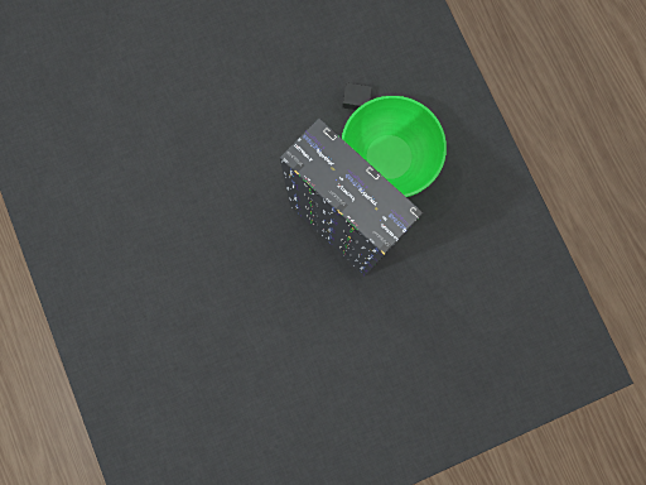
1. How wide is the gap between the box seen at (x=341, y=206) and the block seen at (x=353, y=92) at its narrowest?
roughly 110 millimetres
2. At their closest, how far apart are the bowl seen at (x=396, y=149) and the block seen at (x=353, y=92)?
roughly 15 millimetres
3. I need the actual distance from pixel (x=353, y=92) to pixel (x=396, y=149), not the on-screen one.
roughly 102 millimetres
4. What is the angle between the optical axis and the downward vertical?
roughly 8 degrees
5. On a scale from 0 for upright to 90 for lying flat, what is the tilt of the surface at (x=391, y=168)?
roughly 90 degrees
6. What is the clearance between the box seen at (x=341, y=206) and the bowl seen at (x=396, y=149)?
roughly 20 millimetres
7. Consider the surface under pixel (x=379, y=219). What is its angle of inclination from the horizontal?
roughly 0 degrees
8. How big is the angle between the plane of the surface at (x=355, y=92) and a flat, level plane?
roughly 0 degrees
